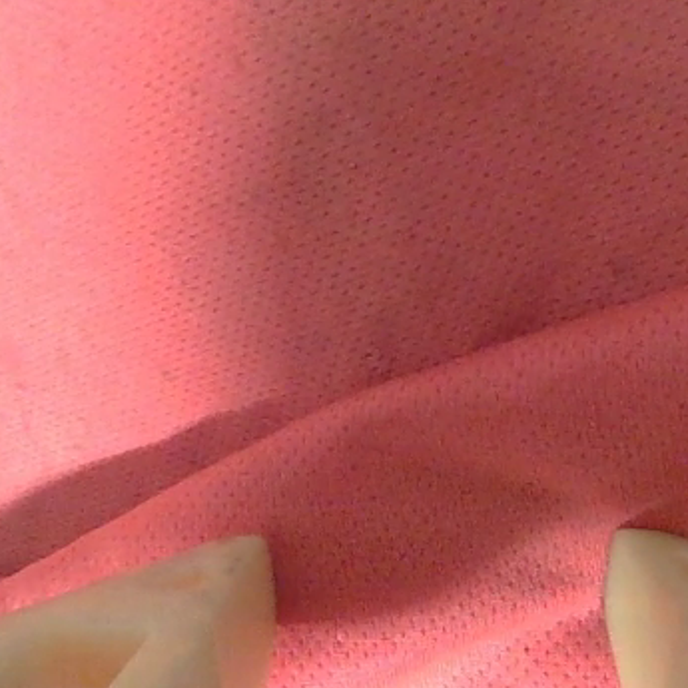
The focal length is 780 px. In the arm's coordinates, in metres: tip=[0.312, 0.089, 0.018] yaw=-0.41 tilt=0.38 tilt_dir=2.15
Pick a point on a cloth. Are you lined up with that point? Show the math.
Cloth: pixel (431, 192)
Going straight down, the gripper lands at: (444, 569)
Offset right in the image ≈ -0.003 m
Offset up in the image ≈ 0.044 m
Image right, in the arm's axes = (cos(yaw), sin(yaw)) = (cos(-0.41), sin(-0.41)) = (0.917, -0.399)
Image up, in the arm's axes = (-sin(yaw), cos(yaw)) = (0.399, 0.917)
Move = offset right · image right + offset up · image up = -0.003 · (0.917, -0.399) + 0.044 · (0.399, 0.917) = (0.015, 0.042) m
Goal = tip + move = (0.312, 0.089) + (0.015, 0.042) = (0.327, 0.131) m
Distance to move = √(0.015² + 0.042²) = 0.045 m
Lined up (within 0.02 m)? 0.045 ≥ 0.02, so no
